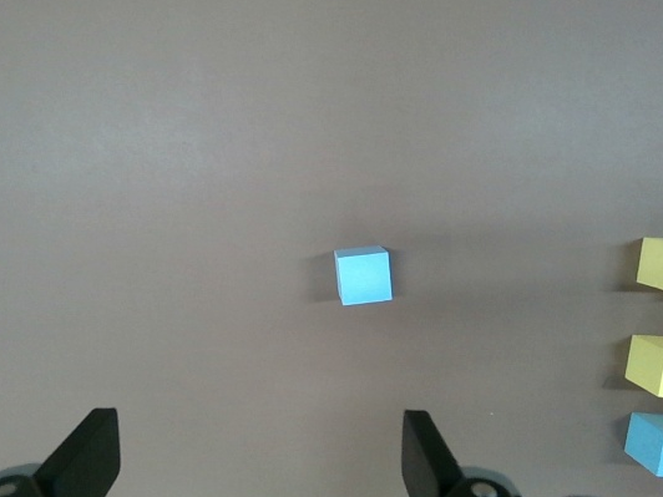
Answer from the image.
Q: Is the light blue block at column 363, row 268 located at the right of the gripper, in this picture? Return a boolean.
A: True
Q: how far forward along the gripper's axis is the light blue block at column 363, row 268 relative to the finger tips
A: About 41.6 cm, forward only.
